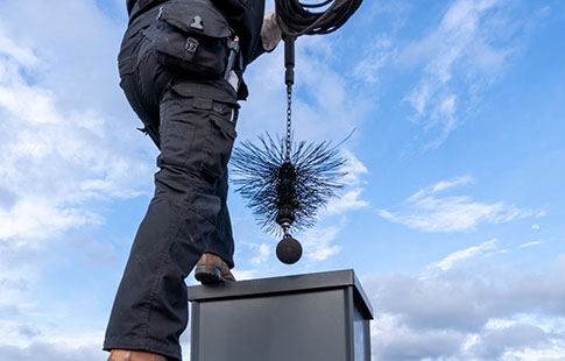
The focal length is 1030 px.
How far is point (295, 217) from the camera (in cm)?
324.9
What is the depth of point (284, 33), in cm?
325.2
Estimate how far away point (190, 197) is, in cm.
247.7
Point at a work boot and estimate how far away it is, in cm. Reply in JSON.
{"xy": [212, 269], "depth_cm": 302.3}
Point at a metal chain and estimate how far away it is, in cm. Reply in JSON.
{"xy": [289, 119], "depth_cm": 329.6}
